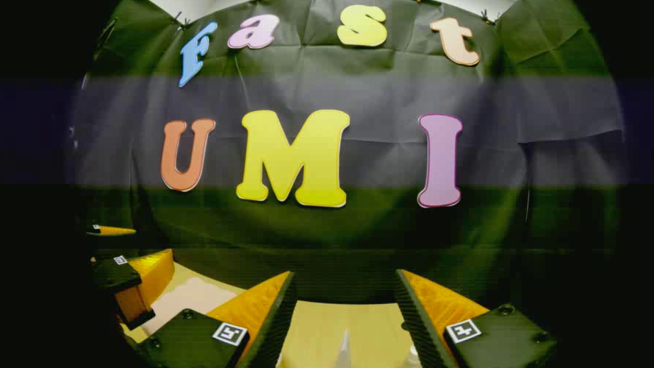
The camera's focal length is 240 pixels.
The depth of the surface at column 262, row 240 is 80.4 cm.
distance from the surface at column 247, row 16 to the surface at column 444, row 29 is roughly 86.9 cm
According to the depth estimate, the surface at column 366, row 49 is 75.7 cm from the camera.
